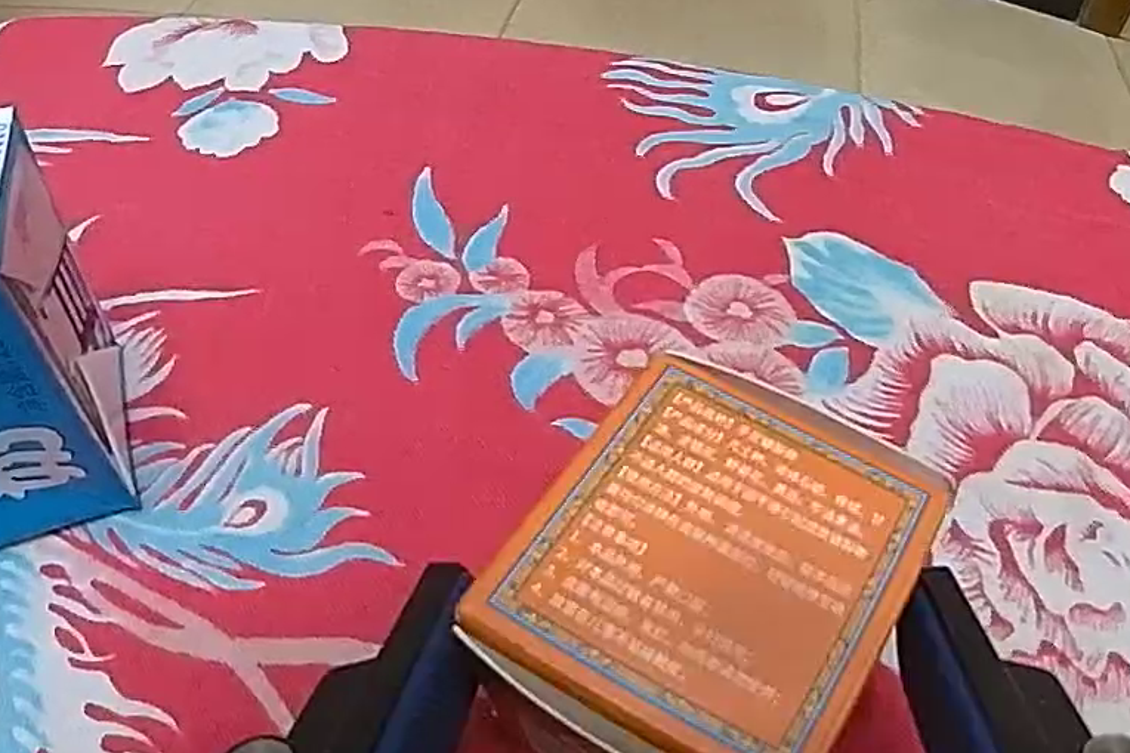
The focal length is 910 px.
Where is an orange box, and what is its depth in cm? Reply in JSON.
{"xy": [679, 629], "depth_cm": 9.7}
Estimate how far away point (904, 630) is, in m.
0.111
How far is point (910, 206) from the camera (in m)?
0.220
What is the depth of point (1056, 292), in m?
0.210
